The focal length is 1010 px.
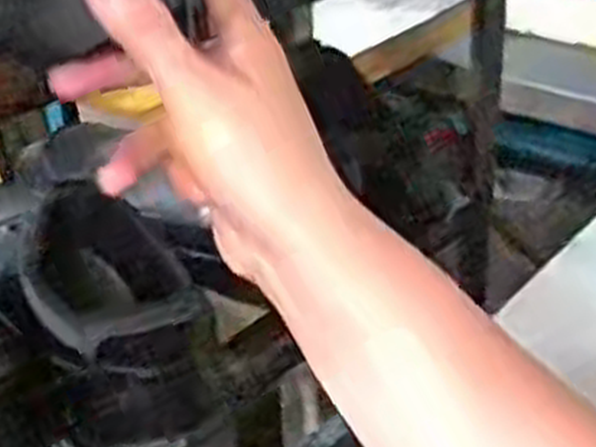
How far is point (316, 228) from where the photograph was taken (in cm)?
36.8

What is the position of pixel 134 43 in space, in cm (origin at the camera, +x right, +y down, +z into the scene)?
(-5.8, -6.4, 36.7)

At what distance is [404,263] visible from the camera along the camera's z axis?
0.376 m

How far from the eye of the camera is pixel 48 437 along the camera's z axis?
497mm

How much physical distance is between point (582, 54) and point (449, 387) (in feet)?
3.422

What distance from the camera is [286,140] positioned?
0.376 m

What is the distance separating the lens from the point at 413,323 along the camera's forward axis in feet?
1.202

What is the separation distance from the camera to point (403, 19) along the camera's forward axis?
124.0 centimetres

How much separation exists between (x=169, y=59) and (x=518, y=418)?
0.182m

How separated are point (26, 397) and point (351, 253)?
0.689 feet

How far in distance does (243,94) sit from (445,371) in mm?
125

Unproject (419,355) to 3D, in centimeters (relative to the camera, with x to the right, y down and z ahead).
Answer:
(4.4, 4.8, 36.3)

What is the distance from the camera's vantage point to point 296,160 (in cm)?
37.5

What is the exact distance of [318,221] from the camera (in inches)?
14.52

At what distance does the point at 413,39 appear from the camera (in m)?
1.214

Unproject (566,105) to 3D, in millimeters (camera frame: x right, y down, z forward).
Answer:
(310, -135, 1153)
